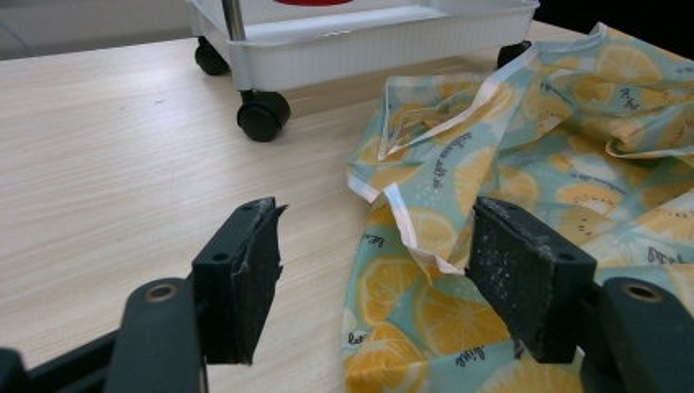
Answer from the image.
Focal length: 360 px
Question: Which is the far one, the white-trimmed hem at pixel (410,234) or point (167,99)?
Answer: point (167,99)

Question: Which is the far one, point (107,159) or point (63,100)?
Answer: point (63,100)

Question: Which is the far one, point (341,108) or point (688,215)?
Answer: point (341,108)

Question: Which is the far one, point (442,338) or point (269,290)?
Answer: point (442,338)

Question: Compute the norm of the vector from point (442,338) to the white-trimmed hem at pixel (410,234). [millimetres]
Answer: 50 mm

Question: Taking depth into account, what's the distance between point (341,108) and point (269,290)? [millimetres]
Answer: 264 mm

Question: dist point (167,99) to point (63,100)? [millimetres]
Answer: 94 mm

Question: What's the as-the-crow-flies distance from point (688,215) to point (107,159)? [millimetres]
Answer: 339 mm

